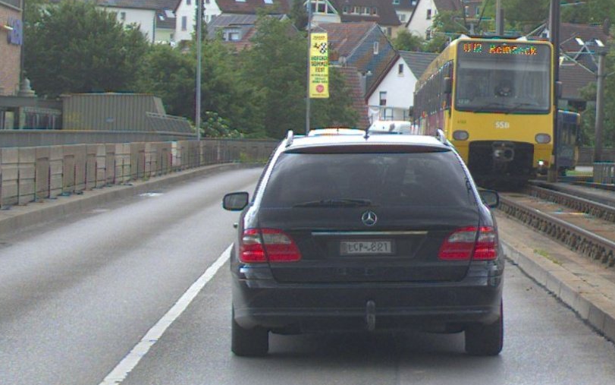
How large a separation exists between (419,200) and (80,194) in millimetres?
31023

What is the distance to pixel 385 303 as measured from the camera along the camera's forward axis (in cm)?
1571

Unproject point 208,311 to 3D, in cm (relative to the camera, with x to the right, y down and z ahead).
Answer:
(-81, 96, 2119)

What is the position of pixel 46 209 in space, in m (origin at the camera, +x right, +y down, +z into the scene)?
(-3.90, 0.26, 39.09)

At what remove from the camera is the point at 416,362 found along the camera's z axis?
16.7 meters

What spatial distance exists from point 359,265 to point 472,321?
2.55ft

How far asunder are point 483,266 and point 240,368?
1.67 meters

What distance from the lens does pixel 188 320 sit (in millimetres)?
20326

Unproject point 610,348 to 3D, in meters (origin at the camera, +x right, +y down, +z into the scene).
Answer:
(2.07, 1.06, 17.69)

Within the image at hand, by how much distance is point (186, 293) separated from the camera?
76.1ft

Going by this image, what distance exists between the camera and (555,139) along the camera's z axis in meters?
62.1

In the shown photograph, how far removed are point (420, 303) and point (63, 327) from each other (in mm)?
4485

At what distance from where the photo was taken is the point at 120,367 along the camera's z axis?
16.1 metres

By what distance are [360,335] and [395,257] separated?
0.52 metres

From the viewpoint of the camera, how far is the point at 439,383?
50.1 ft

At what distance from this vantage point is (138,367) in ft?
52.9

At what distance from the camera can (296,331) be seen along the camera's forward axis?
1617cm

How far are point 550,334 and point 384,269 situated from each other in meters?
3.73
